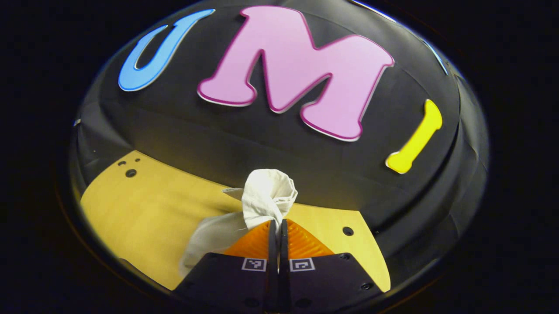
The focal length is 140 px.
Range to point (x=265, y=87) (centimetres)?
About 21.2 cm.

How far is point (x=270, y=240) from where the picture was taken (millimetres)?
Around 96 mm.

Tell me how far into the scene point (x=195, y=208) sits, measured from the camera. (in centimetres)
That's 34.0 cm.

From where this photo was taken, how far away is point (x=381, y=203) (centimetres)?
Point (x=381, y=203) sits about 46.1 cm away.

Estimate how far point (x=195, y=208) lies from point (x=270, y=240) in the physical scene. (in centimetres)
Best guess: 35.5 cm.

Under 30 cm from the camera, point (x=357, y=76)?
yep

